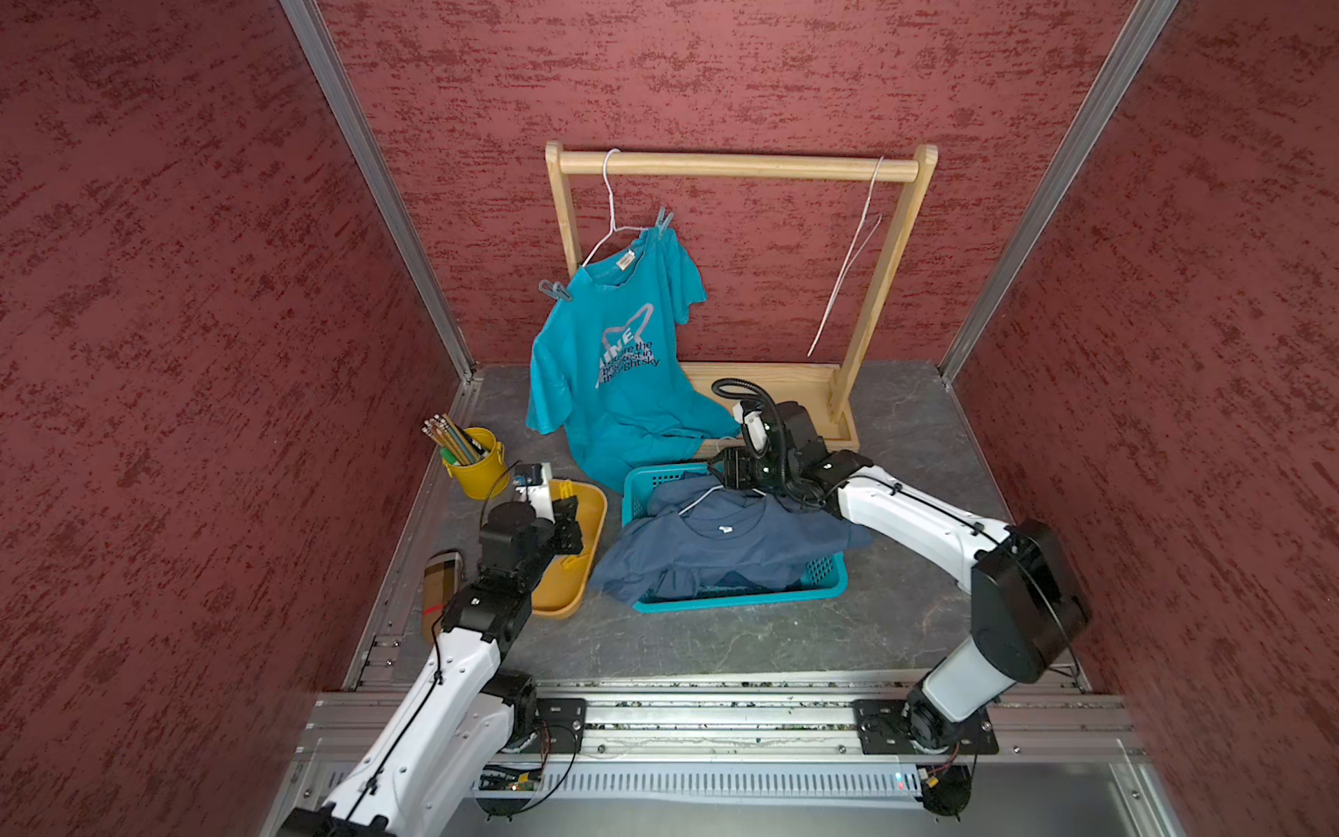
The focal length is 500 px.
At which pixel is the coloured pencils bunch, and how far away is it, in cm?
(458, 446), 92.6 cm
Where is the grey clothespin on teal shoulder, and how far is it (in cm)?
(557, 290), 70.9 cm
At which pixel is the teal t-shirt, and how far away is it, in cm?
(611, 368), 99.3 cm
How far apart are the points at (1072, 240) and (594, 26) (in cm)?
86.5
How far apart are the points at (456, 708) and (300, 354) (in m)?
0.553
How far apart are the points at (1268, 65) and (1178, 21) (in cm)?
17.3
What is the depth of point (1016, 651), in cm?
45.5
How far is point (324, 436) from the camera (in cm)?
78.7
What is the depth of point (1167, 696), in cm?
70.7
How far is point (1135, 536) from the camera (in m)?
0.761
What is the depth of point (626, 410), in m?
1.054
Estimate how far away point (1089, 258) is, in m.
0.843
